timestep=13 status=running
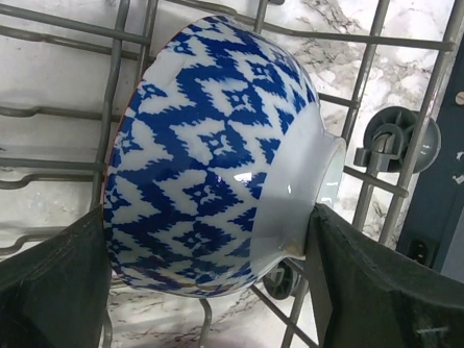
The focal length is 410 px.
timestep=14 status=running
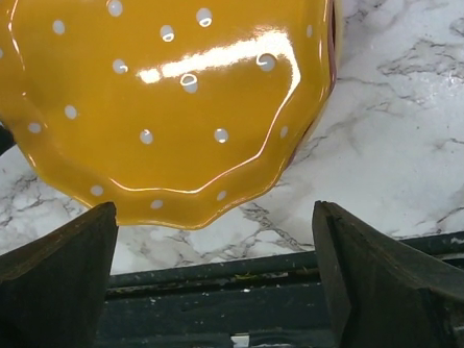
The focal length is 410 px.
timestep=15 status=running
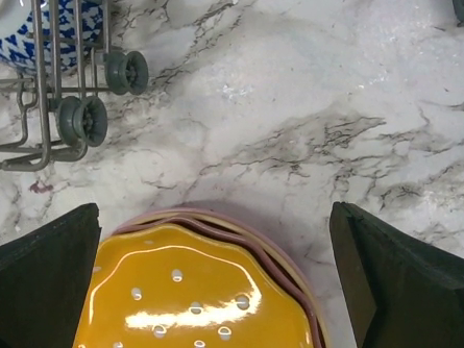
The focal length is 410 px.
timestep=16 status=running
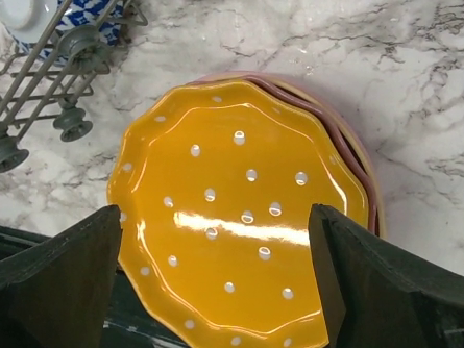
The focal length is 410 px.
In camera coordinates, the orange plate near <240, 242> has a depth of 29 cm.
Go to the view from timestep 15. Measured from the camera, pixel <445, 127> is 26 cm away.
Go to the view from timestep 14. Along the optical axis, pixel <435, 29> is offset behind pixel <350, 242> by 10 cm.
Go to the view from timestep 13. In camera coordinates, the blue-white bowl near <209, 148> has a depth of 11 cm.
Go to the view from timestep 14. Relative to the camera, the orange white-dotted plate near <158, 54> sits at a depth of 21 cm.
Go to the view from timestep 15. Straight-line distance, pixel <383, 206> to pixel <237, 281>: 11 cm.
